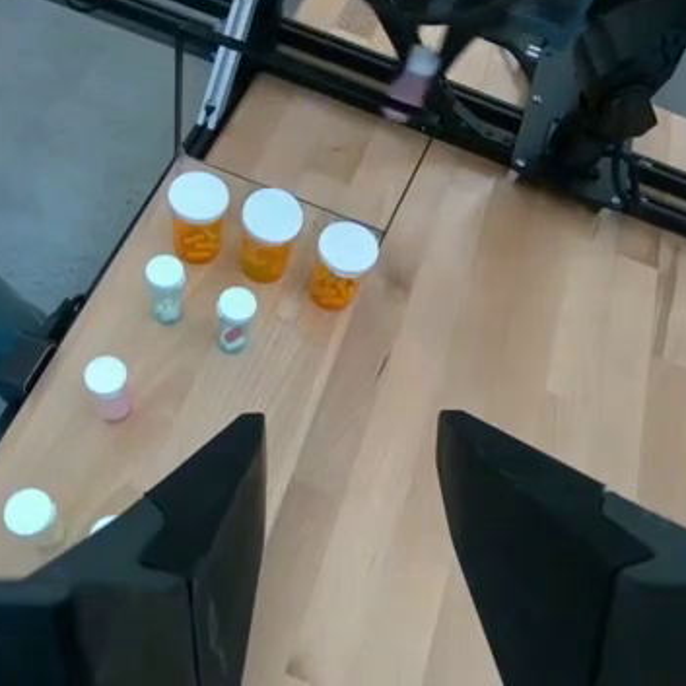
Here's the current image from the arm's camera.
Would the left-right distance between the small bottle at x=105, y=372 and the white cap at x=346, y=240 start shrinking if the small bottle at x=105, y=372 rolled toward the right of the picture?
yes
Cutting away the image from the bottom up, is the small bottle at x=105, y=372 gone before the white cap at x=346, y=240?
yes
Viewing this photo on a small screen that starts at the top and scrolls down, which of the small bottle at x=105, y=372 or the white cap at x=346, y=240 comes into view first?
the white cap
Turning the camera which way, right or left, would fail to move the small bottle at x=105, y=372 toward the centre of the frame?
right
